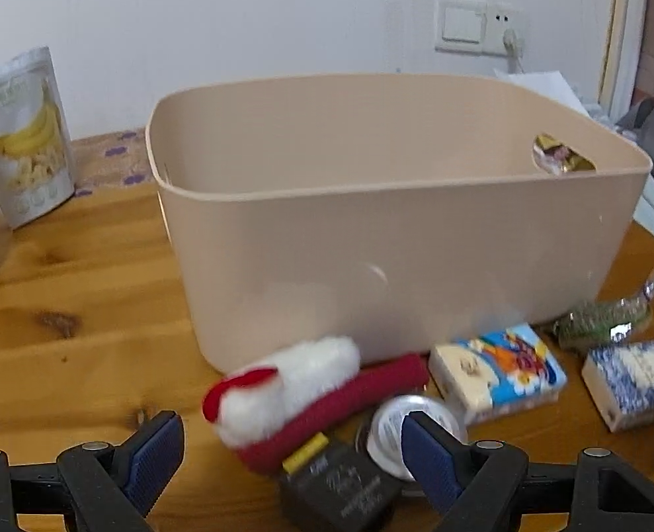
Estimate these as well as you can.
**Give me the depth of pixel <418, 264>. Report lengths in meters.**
0.220 m

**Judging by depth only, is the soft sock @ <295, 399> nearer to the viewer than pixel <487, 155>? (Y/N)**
Y

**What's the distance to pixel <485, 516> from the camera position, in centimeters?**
7.1 cm

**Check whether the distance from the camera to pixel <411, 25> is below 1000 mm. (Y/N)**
Y

